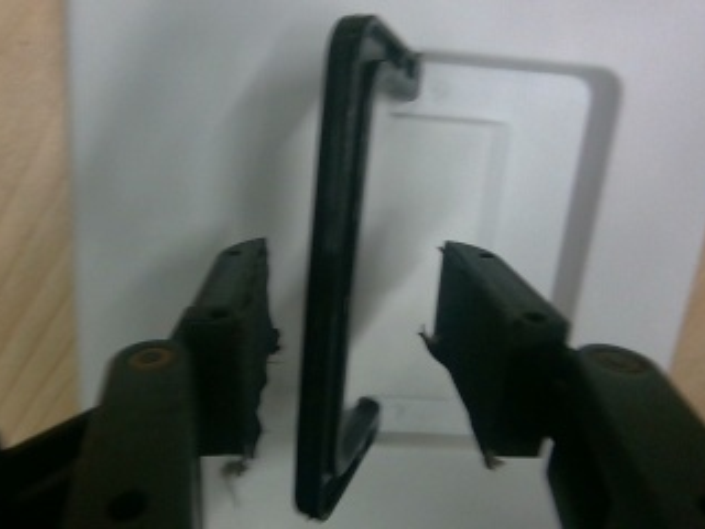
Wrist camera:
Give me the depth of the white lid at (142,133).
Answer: 144 mm
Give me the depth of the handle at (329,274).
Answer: 94 mm
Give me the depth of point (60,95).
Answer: 140 mm
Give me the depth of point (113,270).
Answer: 153 mm
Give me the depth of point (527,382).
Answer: 77 mm
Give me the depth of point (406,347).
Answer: 165 mm
